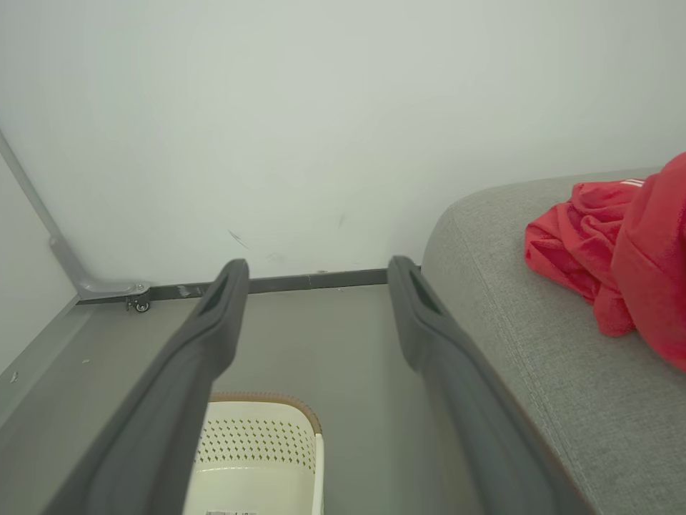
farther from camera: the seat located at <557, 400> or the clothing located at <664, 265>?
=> the seat
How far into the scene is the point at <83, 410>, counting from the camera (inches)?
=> 27.7 in
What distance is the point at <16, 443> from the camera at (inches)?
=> 25.3 in
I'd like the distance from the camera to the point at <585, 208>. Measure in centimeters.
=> 35.4 cm
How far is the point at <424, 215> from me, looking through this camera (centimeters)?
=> 84.9 cm
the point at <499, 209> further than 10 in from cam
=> yes
